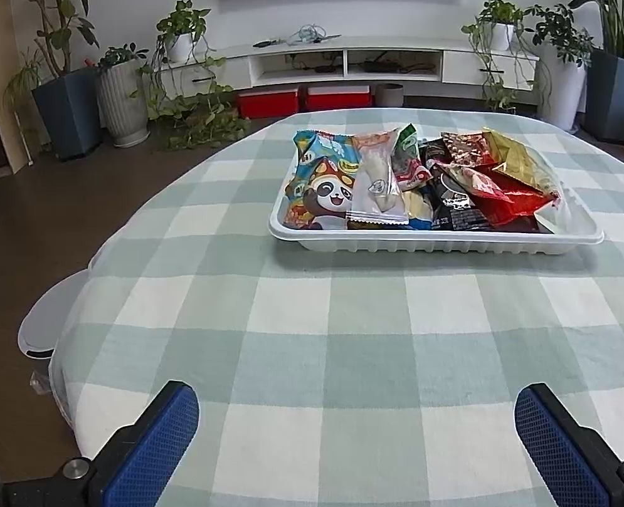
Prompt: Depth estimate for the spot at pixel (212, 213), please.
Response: 38 centimetres.

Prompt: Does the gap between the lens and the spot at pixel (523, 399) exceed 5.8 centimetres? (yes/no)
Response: Yes.

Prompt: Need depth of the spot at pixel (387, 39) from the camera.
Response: 186 centimetres.

